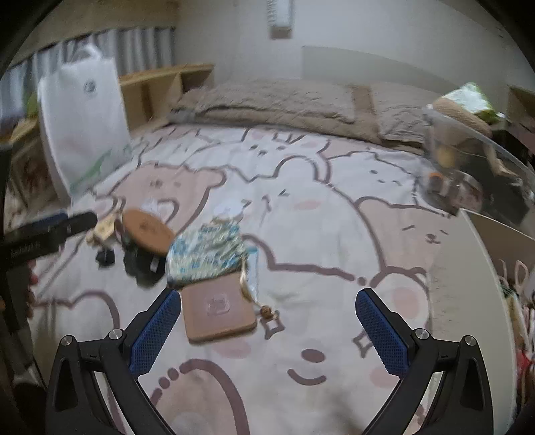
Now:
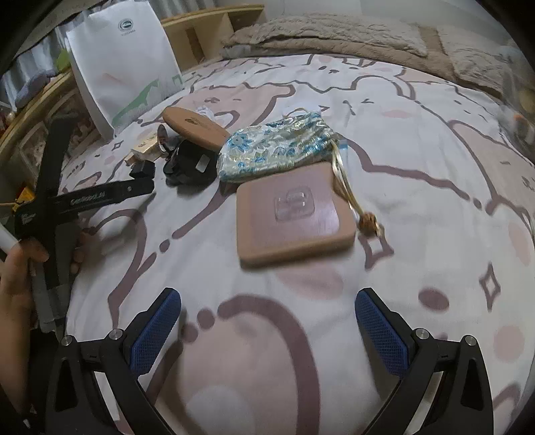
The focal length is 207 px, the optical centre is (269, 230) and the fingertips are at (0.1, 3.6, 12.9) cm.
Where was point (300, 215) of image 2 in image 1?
[221, 312]
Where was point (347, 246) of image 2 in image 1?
[252, 327]
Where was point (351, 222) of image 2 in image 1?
[252, 315]
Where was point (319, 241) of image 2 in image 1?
[233, 327]
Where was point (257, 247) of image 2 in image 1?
[198, 331]
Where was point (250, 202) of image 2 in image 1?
[191, 302]
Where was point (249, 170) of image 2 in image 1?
[189, 278]
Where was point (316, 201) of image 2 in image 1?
[231, 303]
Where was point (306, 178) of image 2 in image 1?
[225, 286]
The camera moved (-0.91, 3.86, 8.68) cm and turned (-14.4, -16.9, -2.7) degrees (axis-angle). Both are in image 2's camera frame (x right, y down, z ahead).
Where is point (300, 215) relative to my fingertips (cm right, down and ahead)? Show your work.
Same point in image 1: (221, 312)
Lens distortion: too large to triangulate
Estimated depth ≈ 12.6 cm
Right of the camera = (x - centre x) · depth / focal length = (300 - 269) · 12.6 / 207 = 1.9 cm
Down from the camera = (y - centre y) · depth / focal length = (215 - 230) · 12.6 / 207 = -0.9 cm
From the fingertips = (right, down, depth) - fingertips = (1.9, -0.9, 12.6) - (0.1, 3.6, 12.9) = (1.8, -4.5, -0.3) cm
Between the fingers? no
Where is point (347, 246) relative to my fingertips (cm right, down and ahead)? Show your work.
Same point in image 1: (252, 327)
Lens distortion: too large to triangulate
Estimated depth ≈ 12.4 cm
Right of the camera ≈ 4.9 cm
Down from the camera ≈ 1.0 cm
From the fingertips = (right, down, depth) - fingertips = (4.9, 1.0, 12.4) - (0.1, 3.6, 12.9) = (4.8, -2.6, -0.5) cm
Between the fingers? no
